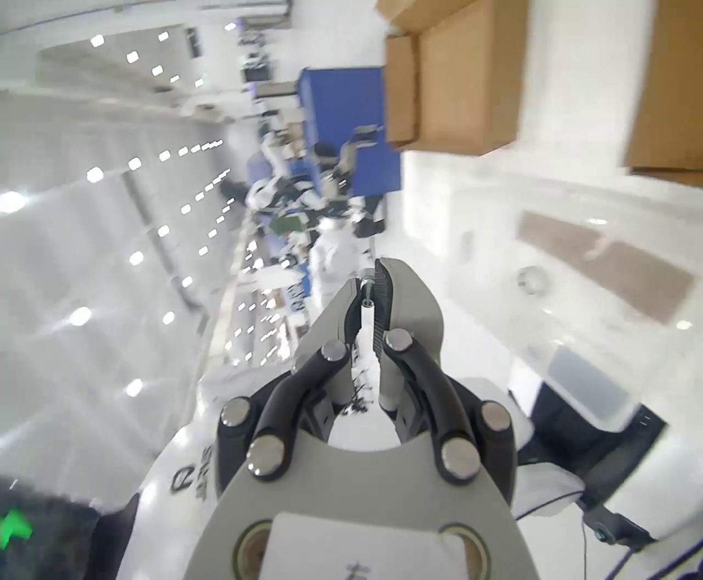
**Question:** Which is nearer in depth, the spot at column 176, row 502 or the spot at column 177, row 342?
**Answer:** The spot at column 176, row 502.

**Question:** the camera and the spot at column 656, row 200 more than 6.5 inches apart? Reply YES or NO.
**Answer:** YES.

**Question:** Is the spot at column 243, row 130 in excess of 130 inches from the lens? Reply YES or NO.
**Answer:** YES.

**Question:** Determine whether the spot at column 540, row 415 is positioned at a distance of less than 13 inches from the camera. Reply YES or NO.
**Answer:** NO.

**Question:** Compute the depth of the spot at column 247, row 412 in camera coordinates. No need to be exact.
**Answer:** 3 inches.

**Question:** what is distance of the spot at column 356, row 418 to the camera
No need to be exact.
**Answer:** 18 inches.

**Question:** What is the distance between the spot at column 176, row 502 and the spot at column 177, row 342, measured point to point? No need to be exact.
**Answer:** 203 inches.

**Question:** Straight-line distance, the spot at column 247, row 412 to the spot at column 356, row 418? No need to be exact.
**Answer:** 17 inches.

